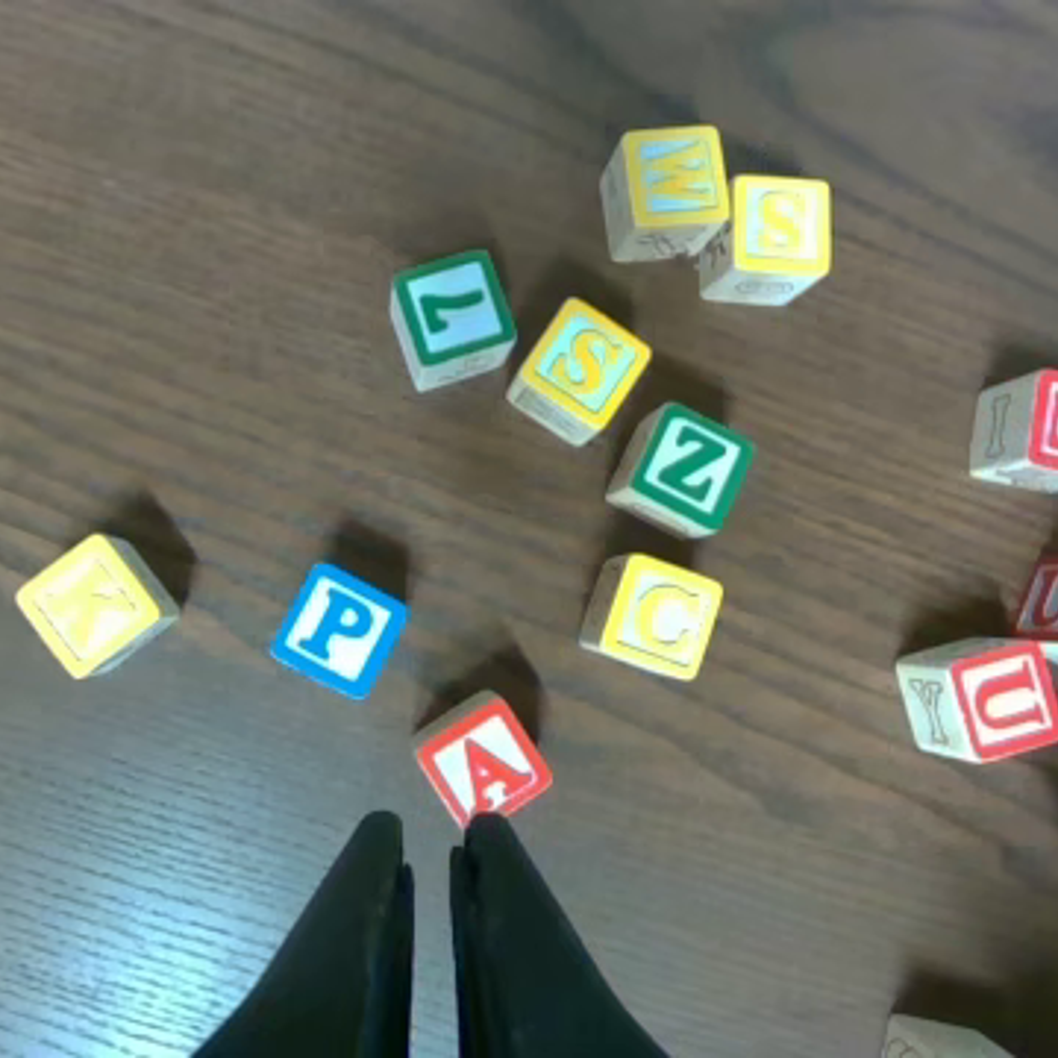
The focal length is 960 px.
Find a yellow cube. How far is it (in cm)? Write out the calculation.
Pixel: (656, 603)
Edges: (595, 596), (710, 634)
Size in the image = √((710 − 595)² + (634 − 596)²) = 121 px
Real size ≈ 3.4 cm
Distance from the camera = focal length × real size / size in the image = 960 × 3.4 / 121 = 27.0 cm
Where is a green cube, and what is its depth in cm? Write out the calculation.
Pixel: (683, 471)
Edges: (629, 447), (736, 496)
Size in the image = √((736 − 629)² + (496 − 447)²) = 118 px
Real size ≈ 3.4 cm
Distance from the camera = focal length × real size / size in the image = 960 × 3.4 / 118 = 27.7 cm
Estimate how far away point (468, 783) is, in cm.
26.9
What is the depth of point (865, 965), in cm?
30.1
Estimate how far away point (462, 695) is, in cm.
30.1
